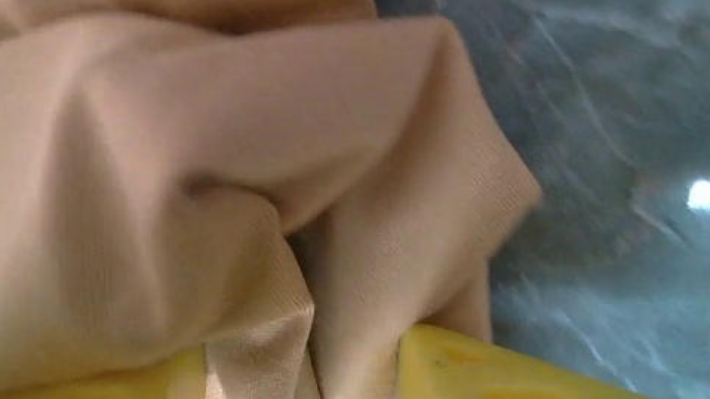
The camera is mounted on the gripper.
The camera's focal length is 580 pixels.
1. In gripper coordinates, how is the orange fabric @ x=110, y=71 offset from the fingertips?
left by 1.0 inches; up by 1.8 inches; forward by 0.1 inches
